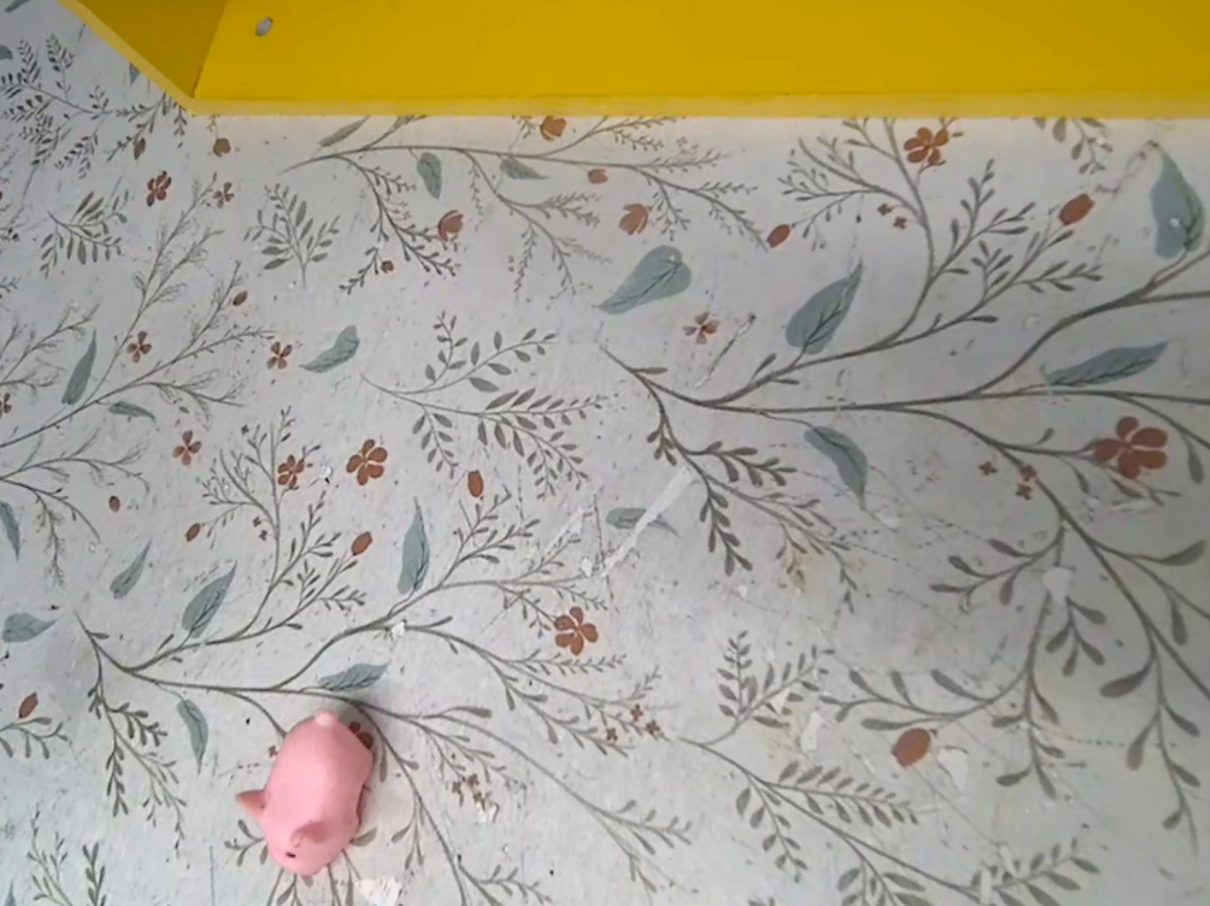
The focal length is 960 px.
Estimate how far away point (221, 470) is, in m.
0.390
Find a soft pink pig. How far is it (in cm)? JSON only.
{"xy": [307, 801], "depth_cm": 30.0}
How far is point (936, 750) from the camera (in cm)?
25.0
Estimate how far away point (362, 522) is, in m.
0.353
